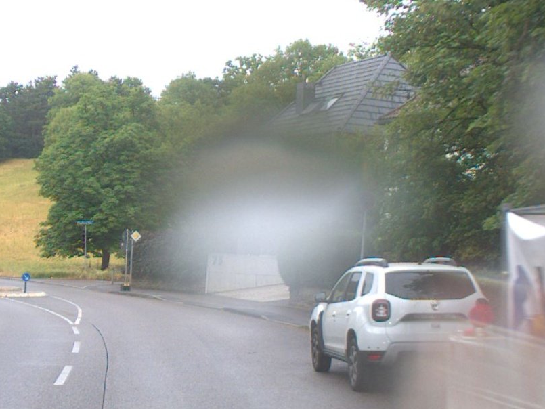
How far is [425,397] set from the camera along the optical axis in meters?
13.8

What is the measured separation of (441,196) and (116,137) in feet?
184

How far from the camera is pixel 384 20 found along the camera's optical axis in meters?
19.5

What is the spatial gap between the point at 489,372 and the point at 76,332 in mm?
19645

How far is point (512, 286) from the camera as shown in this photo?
822 centimetres

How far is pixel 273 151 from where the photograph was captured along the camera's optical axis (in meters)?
59.3

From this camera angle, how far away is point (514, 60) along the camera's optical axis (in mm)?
14684

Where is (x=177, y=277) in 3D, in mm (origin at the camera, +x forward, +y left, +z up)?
(55093, 4819, -3524)

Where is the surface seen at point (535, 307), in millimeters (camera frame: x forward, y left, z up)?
(7547, -1762, -665)

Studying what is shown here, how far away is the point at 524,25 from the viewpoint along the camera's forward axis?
13709 mm

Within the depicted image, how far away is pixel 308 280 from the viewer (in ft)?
129

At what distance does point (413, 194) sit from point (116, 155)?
181ft

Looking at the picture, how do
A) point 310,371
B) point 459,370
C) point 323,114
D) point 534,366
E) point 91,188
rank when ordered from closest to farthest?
point 534,366, point 459,370, point 310,371, point 323,114, point 91,188

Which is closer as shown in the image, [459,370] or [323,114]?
[459,370]

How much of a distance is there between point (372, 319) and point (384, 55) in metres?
9.60

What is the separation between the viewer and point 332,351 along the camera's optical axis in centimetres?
1637

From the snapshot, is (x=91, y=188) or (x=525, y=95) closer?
(x=525, y=95)

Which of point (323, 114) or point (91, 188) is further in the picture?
point (91, 188)

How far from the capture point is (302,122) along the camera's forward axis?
58461 millimetres

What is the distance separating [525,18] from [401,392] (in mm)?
4651

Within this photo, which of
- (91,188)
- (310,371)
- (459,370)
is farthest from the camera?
(91,188)

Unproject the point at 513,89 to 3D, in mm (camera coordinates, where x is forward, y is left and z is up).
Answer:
(14844, -3132, 1427)

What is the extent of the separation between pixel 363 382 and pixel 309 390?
0.70 meters
